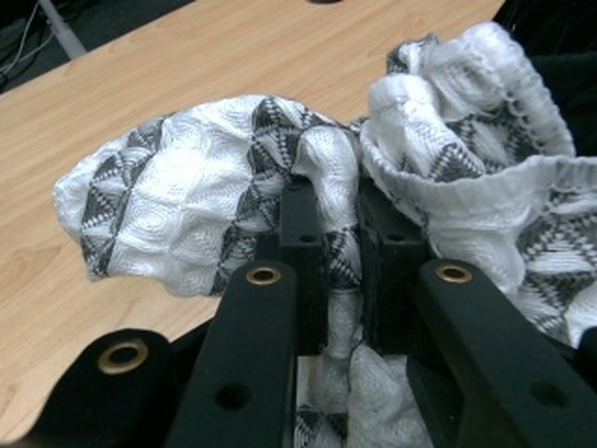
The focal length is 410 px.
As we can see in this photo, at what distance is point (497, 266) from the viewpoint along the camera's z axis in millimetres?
84

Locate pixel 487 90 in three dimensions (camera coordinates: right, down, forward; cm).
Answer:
(4.2, -2.9, 8.8)

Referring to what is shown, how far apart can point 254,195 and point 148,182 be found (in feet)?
0.086

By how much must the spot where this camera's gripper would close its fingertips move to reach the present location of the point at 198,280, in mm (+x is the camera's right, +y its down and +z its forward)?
(-33, 20, 0)

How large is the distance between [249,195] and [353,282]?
0.034m

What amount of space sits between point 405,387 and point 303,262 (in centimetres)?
3.5

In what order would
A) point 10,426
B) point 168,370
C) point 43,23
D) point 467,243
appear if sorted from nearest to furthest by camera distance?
point 168,370, point 467,243, point 10,426, point 43,23

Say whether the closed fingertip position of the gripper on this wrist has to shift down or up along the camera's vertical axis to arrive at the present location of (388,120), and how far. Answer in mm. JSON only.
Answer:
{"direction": "up", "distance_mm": 20}

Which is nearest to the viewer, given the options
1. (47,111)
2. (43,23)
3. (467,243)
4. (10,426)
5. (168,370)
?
(168,370)

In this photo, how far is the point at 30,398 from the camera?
18.8 centimetres

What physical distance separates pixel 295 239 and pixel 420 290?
2.6cm

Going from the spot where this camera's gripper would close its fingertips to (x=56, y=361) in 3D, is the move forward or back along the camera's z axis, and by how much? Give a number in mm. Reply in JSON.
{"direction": "forward", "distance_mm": 89}

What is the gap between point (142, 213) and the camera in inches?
3.89

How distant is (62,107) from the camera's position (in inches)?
12.29

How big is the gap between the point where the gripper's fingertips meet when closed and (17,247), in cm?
21.6

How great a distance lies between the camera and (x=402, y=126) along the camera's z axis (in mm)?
90

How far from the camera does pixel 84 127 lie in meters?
0.295

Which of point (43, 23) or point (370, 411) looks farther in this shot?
point (43, 23)

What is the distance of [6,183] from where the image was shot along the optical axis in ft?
0.886

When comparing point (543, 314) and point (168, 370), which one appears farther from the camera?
point (543, 314)

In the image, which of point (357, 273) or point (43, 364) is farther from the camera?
point (43, 364)

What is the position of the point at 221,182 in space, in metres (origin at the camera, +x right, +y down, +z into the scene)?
(-0.019, -0.011, 0.102)

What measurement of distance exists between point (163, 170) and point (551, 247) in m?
0.092

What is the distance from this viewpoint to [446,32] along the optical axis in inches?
12.34

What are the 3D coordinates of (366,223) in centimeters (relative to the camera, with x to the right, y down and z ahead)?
(1.6, 0.0, 9.3)

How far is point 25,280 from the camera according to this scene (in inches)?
8.85
